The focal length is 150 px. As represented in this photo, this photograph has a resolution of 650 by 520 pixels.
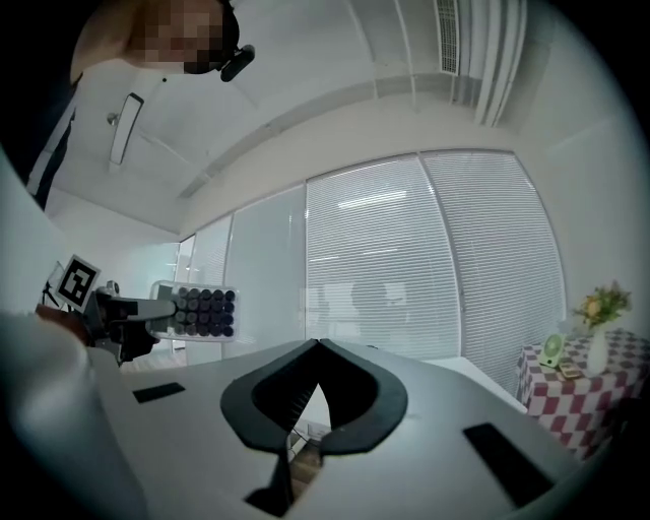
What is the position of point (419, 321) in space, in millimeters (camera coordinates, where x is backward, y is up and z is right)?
(-799, -363, 561)

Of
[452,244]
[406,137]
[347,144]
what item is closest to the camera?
[452,244]

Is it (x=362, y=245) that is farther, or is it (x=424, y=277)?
(x=362, y=245)

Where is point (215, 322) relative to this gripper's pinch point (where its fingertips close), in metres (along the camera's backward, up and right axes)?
(-0.117, -0.055, -0.185)

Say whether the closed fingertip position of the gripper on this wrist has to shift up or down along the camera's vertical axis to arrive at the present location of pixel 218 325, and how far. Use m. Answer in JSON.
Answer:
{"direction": "down", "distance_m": 0.061}

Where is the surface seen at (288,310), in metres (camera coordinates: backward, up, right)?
(-1.111, -0.374, -0.281)

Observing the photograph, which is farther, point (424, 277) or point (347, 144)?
point (347, 144)

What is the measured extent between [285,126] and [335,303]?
219.2 centimetres

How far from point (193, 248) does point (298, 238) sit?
1.909 m

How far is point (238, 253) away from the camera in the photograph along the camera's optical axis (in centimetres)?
144.2

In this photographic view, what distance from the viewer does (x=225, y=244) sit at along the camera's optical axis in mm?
1550

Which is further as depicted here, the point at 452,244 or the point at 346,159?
the point at 346,159

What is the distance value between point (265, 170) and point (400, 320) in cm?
197.9

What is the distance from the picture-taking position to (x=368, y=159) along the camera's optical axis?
1.122 m

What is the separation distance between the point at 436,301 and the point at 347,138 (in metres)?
1.569

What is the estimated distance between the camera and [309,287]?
1094 millimetres

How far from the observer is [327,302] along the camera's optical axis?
1.024 m

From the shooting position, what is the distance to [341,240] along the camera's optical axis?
1079mm

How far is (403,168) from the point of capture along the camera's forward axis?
101.2cm

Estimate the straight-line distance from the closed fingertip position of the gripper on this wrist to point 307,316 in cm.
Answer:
101.8

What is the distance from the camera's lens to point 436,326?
29.81 inches

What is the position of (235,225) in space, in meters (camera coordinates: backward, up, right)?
(-1.555, 0.392, -1.023)

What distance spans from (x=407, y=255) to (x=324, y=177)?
94.8 centimetres

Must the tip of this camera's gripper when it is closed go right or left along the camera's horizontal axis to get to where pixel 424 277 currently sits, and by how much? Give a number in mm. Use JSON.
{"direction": "right", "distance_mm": 606}

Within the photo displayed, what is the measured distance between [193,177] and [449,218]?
11.430ft

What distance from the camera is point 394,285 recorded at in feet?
2.942

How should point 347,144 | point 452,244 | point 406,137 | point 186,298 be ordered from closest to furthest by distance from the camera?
1. point 186,298
2. point 452,244
3. point 406,137
4. point 347,144
